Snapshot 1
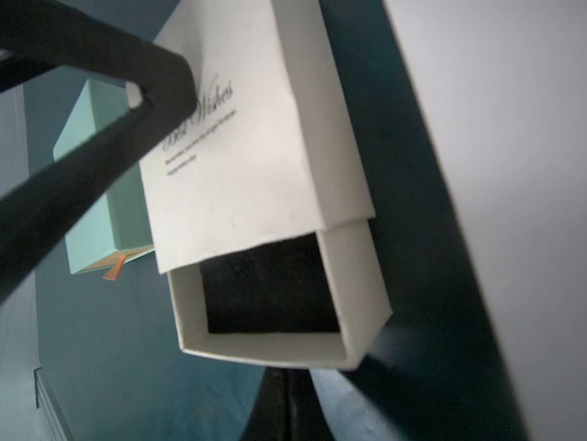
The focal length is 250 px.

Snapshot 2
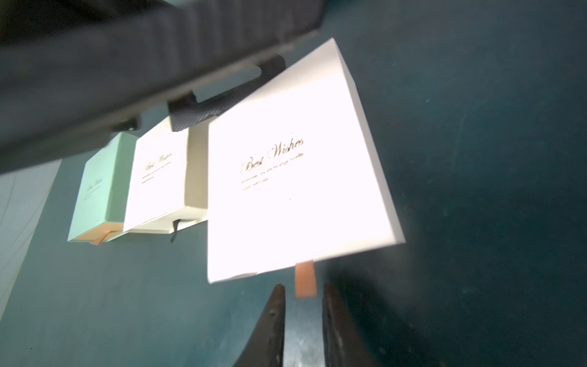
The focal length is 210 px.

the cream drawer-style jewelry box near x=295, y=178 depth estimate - 0.09 m.
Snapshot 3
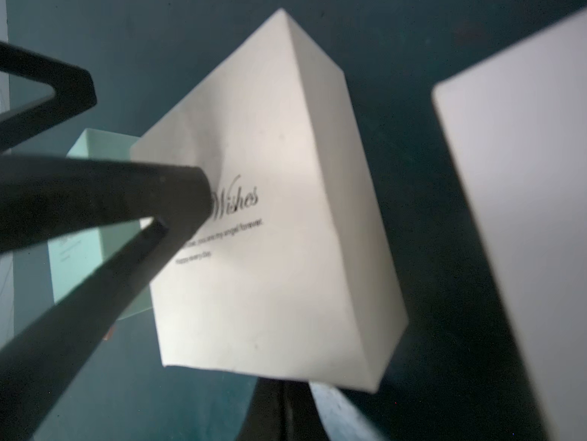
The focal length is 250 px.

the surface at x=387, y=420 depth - 0.09 m.
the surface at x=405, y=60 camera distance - 0.08 m.
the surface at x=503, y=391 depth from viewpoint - 0.07 m.
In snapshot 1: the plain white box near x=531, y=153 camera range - 0.06 m.
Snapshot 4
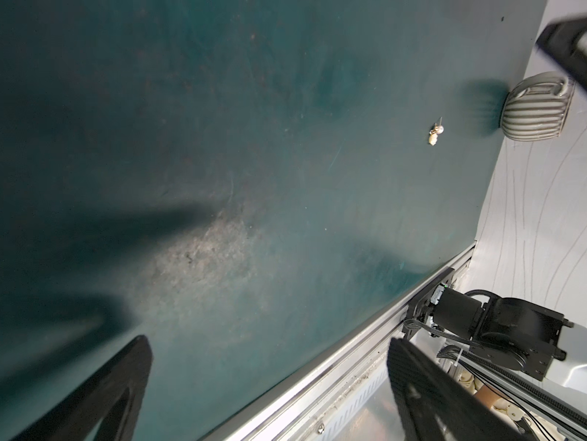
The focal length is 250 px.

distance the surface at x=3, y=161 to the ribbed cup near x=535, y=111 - 0.61 m.
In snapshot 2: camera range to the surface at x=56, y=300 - 0.30 m.
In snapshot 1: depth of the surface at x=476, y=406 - 0.08 m.
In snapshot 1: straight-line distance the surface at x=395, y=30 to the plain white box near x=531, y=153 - 0.05 m.
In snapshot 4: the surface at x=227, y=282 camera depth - 0.13 m.
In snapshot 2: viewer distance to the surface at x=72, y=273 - 0.29 m.
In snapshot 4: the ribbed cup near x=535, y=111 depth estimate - 0.43 m.
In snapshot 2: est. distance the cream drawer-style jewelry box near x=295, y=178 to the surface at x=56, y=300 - 0.43 m.
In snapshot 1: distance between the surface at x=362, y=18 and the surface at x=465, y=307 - 0.09 m.
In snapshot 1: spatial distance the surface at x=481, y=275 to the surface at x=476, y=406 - 0.04 m.
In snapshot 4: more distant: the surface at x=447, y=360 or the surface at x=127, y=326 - The surface at x=447, y=360.
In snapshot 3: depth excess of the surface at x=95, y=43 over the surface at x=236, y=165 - 0.13 m.
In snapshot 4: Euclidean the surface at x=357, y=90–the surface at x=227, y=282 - 0.13 m.
